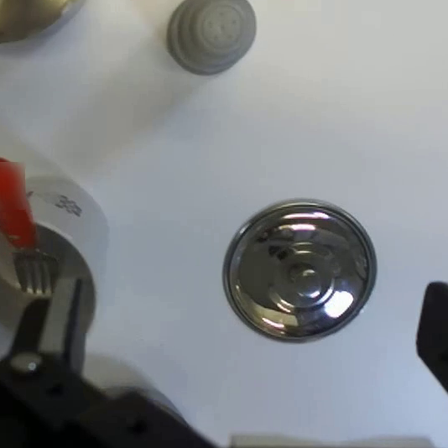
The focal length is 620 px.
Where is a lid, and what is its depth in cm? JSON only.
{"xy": [301, 269], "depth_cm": 39.4}
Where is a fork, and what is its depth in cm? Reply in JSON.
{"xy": [18, 226], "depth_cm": 24.8}
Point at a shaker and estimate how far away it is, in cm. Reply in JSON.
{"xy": [214, 32], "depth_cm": 28.7}
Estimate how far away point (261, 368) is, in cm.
41.6
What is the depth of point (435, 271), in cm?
39.5
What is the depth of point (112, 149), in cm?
37.9
